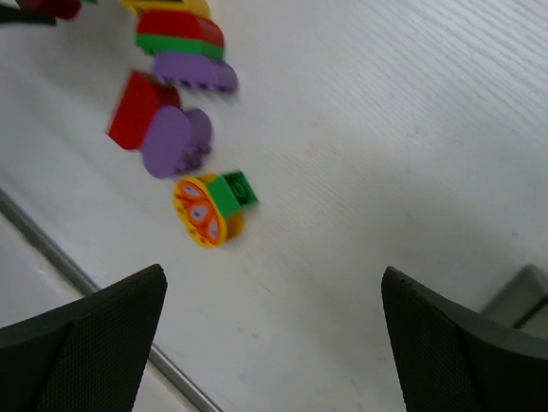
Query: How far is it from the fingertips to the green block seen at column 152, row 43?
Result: About 23.5 cm.
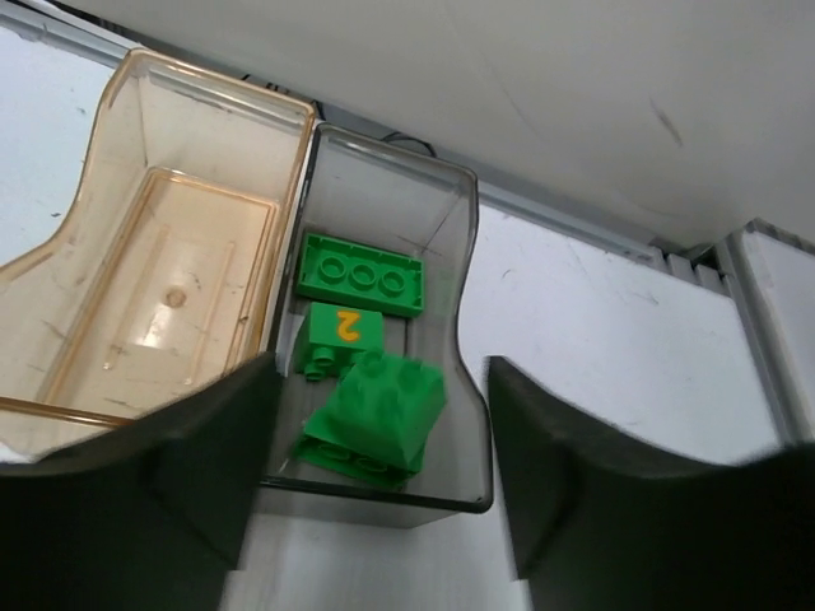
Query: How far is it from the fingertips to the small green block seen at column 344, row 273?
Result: About 10.9 cm.
